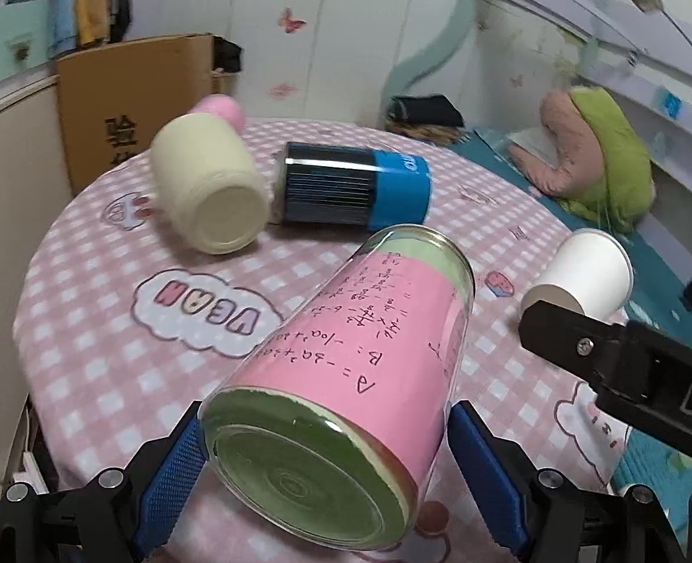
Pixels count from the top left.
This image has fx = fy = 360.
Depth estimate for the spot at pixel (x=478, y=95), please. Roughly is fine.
168 cm

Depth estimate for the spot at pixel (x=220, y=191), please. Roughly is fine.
20 cm

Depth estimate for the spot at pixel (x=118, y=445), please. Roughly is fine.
13 cm

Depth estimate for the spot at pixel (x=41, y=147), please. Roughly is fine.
70 cm

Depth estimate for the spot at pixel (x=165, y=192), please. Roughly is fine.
22 cm

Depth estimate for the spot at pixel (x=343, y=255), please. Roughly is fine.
26 cm

